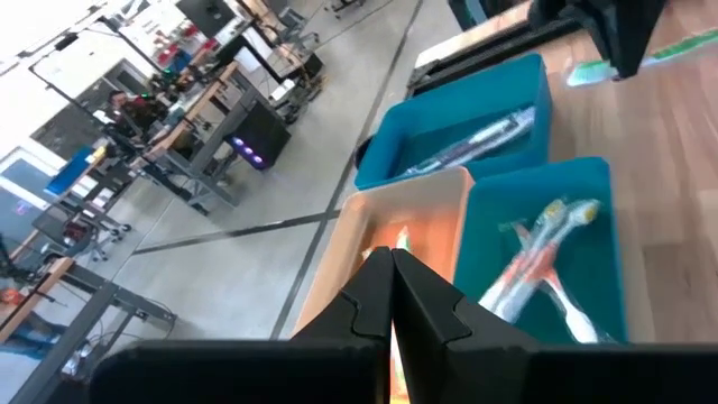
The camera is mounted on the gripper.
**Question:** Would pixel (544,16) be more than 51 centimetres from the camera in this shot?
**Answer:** no

